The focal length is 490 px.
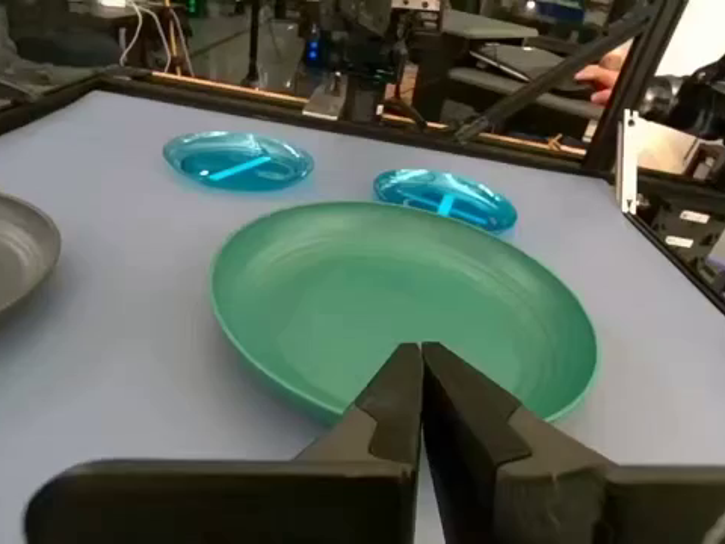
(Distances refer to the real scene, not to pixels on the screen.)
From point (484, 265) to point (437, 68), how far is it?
0.768 meters

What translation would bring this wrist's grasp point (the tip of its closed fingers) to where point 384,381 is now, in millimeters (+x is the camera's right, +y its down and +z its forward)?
(-8, -2, -27)

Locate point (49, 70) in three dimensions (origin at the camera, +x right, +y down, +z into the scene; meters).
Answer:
(-1.625, -1.046, 2.553)

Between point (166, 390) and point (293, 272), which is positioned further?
point (293, 272)

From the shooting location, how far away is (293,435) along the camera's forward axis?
0.255 meters

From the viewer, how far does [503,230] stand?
0.508m

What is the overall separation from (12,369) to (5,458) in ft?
0.194

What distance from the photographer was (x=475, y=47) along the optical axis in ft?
3.454

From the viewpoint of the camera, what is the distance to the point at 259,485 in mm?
35

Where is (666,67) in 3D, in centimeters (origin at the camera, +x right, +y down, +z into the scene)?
(43.9, -29.5, 69.2)

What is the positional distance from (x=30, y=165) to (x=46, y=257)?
0.202 m

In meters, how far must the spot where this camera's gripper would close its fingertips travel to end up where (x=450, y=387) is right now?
0.028

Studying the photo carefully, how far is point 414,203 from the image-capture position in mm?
539

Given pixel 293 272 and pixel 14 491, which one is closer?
pixel 14 491

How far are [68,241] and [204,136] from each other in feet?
0.771

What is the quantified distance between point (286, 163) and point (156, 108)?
0.239 m

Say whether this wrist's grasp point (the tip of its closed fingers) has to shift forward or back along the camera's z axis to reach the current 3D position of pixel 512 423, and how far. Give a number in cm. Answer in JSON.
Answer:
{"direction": "back", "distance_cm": 4.2}

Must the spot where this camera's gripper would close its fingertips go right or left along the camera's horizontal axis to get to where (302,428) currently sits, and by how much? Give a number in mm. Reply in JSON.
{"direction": "left", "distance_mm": 44}

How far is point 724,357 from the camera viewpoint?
38.7cm

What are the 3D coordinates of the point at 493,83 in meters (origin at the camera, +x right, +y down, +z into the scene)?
(0.265, -0.380, 0.986)

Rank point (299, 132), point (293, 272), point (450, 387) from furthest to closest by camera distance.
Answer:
point (299, 132) > point (293, 272) > point (450, 387)

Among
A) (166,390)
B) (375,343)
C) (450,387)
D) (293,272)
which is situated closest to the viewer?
(450,387)

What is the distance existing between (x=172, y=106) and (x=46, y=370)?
505 mm

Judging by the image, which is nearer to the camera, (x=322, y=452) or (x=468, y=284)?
(x=322, y=452)

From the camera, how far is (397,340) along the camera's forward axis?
1.068 feet

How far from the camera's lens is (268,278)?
0.348 metres

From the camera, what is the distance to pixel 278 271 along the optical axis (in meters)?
0.358
